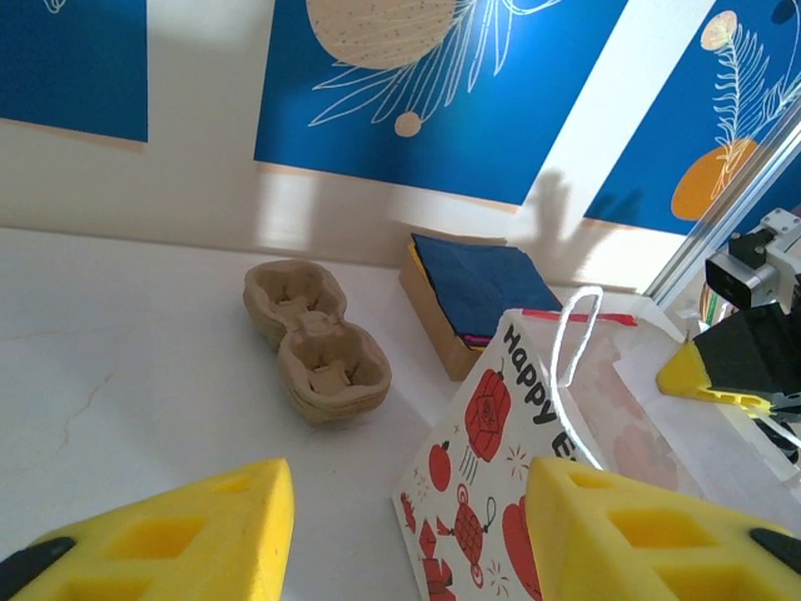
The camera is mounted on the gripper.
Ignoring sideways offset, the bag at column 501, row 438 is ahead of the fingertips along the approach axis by 0.167m.
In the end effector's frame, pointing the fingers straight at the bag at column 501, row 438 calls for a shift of 0.059m to the right and 0.136m down.
